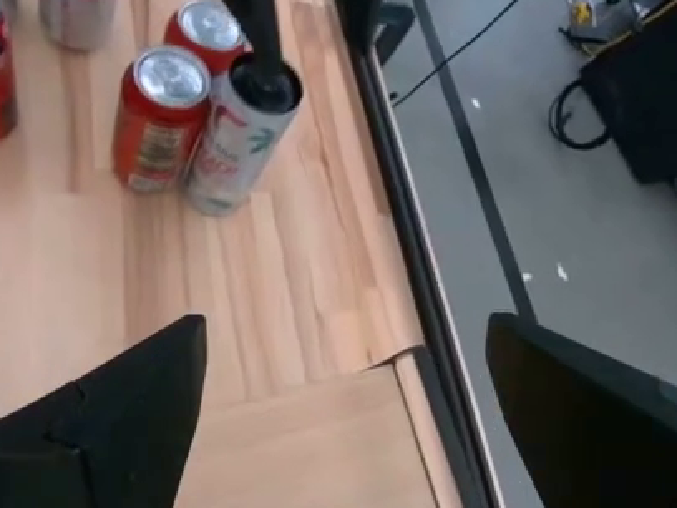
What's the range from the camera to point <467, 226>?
1828mm

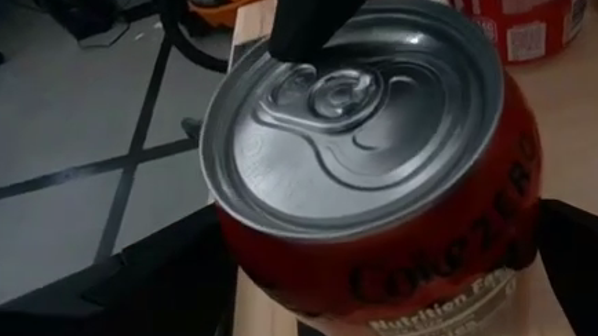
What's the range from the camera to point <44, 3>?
2519mm

